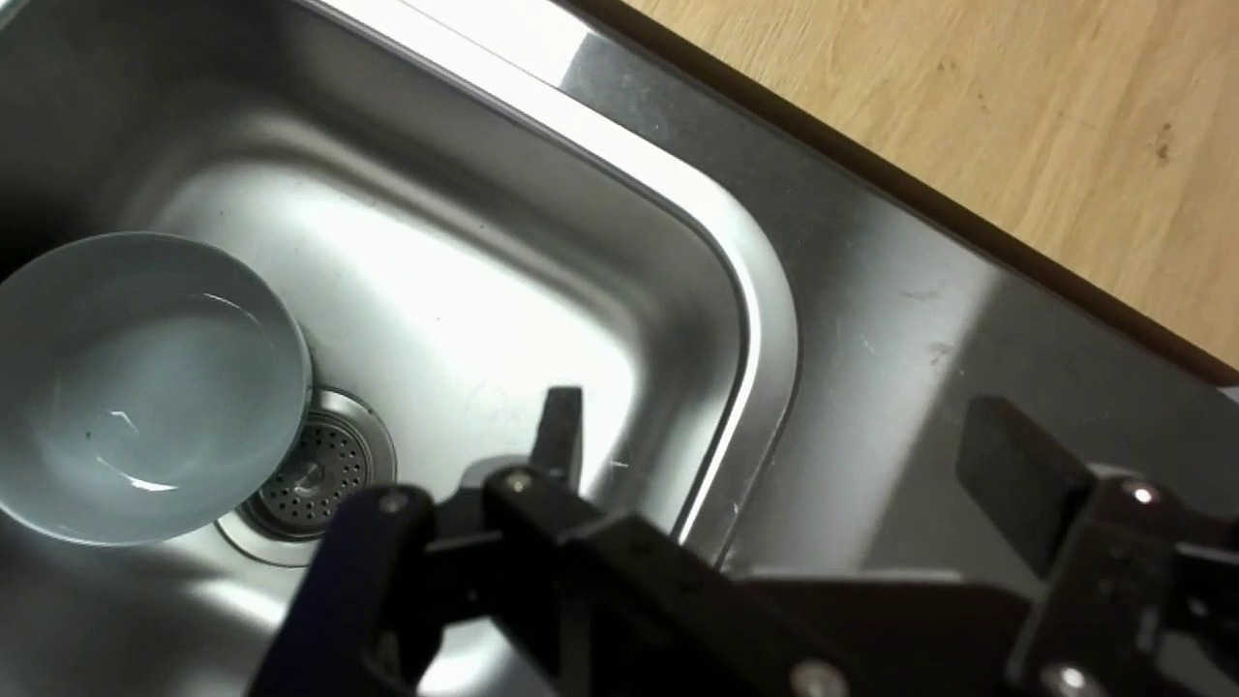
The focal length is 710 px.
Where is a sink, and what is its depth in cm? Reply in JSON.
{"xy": [770, 300], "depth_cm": 39.3}
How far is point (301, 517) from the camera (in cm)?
47.8
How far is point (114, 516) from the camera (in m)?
0.426
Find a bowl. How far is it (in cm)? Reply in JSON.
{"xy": [146, 387], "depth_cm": 46.9}
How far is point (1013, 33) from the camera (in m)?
0.445
